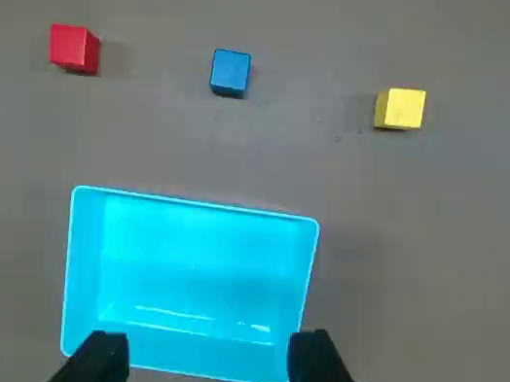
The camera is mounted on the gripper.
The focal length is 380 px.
[request] Which of the yellow block at (400,109) or the red block at (74,48) survives longer if the picture is cropped upward from its bottom?
A: the red block
B: the yellow block
[reply] A: the red block
[request] From the camera's angle, does the blue block at (229,71) head right if it's pushed away from the yellow block at (400,109)?
A: yes
B: no
[reply] B: no
[request] Which way should the camera turn, left or right, for the yellow block at (400,109) to leave the frame before whatever is at the centre of the current view does?
A: left
B: right
[reply] A: left
[request] If a cursor that belongs on the red block at (74,48) sat on the blue block at (229,71) instead, which way would it be off, right or left?
A: right
B: left
[reply] A: right
[request] Does the red block at (74,48) fall inside the right half of the frame?
A: yes
B: no
[reply] B: no
